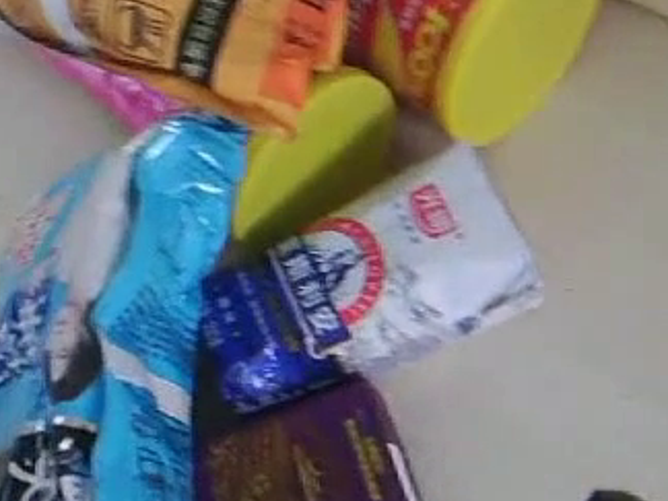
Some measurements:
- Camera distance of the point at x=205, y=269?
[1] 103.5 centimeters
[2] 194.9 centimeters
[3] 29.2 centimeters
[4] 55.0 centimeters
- 3
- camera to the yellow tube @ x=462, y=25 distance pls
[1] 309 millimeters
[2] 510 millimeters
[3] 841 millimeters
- 1
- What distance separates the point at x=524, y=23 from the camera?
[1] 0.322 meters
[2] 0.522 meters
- 1
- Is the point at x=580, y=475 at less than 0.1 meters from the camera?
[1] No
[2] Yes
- 1
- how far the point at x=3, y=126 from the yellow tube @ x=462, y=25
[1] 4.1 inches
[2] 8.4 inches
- 2
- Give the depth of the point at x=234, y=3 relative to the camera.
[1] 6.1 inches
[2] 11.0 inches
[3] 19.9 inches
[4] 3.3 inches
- 2
